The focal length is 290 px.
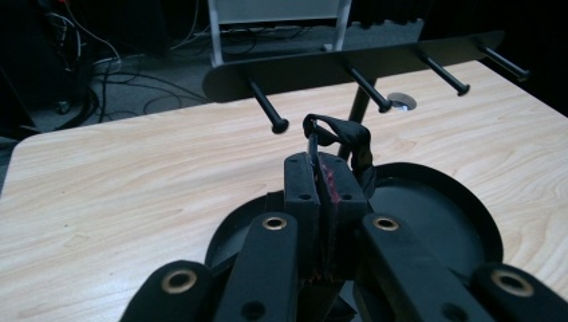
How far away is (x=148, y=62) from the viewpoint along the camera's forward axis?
5.277 feet

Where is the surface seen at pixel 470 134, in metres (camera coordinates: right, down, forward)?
(0.284, -0.040, 0.439)

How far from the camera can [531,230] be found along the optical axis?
13.10 inches

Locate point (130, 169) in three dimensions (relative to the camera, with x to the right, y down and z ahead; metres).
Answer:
(-0.185, 0.010, 0.348)

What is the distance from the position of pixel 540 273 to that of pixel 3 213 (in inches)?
22.00

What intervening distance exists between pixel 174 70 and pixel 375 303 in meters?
1.720

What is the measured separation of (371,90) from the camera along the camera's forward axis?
0.547ft

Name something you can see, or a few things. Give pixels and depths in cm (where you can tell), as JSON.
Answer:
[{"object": "top bar", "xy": [348, 63], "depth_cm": 18.0}, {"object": "thin black strap", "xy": [348, 138]}]

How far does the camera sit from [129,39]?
143.5 centimetres

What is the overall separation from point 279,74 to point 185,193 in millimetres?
219

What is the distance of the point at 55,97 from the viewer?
1251 mm

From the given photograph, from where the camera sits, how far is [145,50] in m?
1.427

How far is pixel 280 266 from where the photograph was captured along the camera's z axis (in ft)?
0.187

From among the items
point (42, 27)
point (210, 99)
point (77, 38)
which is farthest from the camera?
point (77, 38)

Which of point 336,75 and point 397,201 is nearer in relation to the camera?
point 336,75

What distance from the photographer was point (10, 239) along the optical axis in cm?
28.2

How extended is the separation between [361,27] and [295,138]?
2.055 meters

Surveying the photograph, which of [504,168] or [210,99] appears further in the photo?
[504,168]
